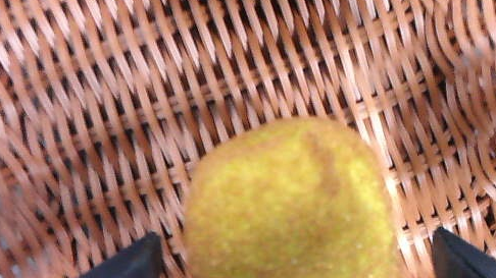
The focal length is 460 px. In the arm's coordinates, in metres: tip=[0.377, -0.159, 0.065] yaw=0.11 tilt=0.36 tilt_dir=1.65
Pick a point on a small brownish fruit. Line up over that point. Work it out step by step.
Small brownish fruit: pixel (296, 248)
Spot straight below the gripper: (302, 243)
Error right in the picture: about -0.002 m
Error up in the picture: about 0.004 m
Picture right, in the arm's axes = (cos(yaw), sin(yaw)) = (cos(0.11), sin(0.11)) = (0.994, 0.110)
Picture up, in the arm's axes = (-sin(yaw), cos(yaw)) = (-0.110, 0.994)
Move = error right * picture right + error up * picture up = -0.002 * (0.994, 0.110) + 0.004 * (-0.110, 0.994) = (-0.002, 0.004) m
New position = tip + move = (0.377, -0.159) + (-0.002, 0.004) = (0.375, -0.155) m
Distance to move = sqrt((-0.002)^2 + 0.004^2) = 0.004 m
Lined up already (within 0.02 m)? 0.004 < 0.02, so yes
